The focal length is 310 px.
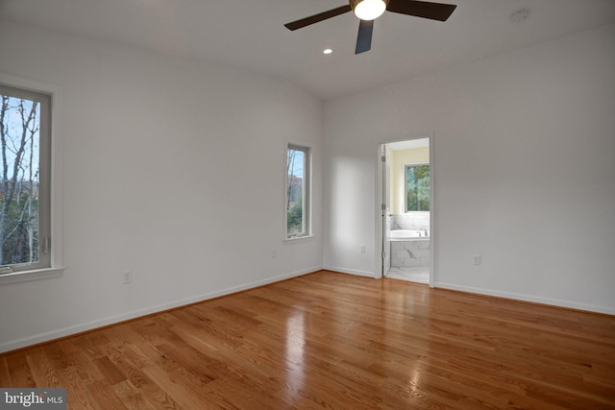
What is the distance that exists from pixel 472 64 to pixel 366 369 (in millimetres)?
3751

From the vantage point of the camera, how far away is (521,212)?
3615mm

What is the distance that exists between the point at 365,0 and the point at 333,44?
5.31 ft

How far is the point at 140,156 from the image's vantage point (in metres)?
3.21

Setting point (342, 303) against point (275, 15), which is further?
point (342, 303)

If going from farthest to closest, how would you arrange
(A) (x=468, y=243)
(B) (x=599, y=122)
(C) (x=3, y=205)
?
(A) (x=468, y=243), (B) (x=599, y=122), (C) (x=3, y=205)

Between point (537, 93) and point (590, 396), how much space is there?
3.03 meters

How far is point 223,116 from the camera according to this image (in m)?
3.90

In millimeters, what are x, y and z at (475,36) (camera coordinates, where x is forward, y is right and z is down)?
(3275, 1750, -1755)

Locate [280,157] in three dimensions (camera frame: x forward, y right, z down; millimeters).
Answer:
(4609, -402, -692)

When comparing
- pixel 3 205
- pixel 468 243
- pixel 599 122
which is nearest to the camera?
pixel 3 205

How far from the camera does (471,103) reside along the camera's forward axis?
3936mm

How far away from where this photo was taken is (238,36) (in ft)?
10.5

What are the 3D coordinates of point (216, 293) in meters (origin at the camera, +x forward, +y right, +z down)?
(3.84, -1.11, 1.08)

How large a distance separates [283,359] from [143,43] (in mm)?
3234

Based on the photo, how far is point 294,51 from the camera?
3617mm

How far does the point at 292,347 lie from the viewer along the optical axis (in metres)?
2.52

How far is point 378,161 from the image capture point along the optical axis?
15.7 ft

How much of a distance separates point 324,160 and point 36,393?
440cm

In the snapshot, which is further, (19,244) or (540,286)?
(540,286)

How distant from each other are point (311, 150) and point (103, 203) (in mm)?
3113

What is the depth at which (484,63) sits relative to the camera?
3824mm

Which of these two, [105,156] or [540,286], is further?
[540,286]
